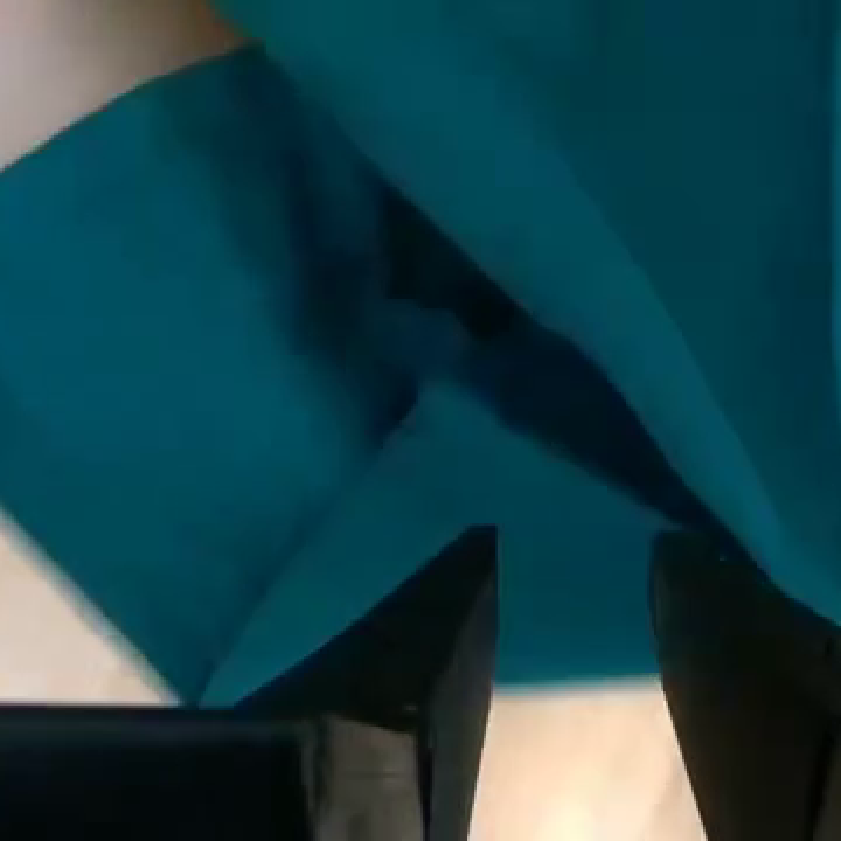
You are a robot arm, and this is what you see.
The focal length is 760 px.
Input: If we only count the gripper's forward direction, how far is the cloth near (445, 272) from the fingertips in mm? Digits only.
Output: 115
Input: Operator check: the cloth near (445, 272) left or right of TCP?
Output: left
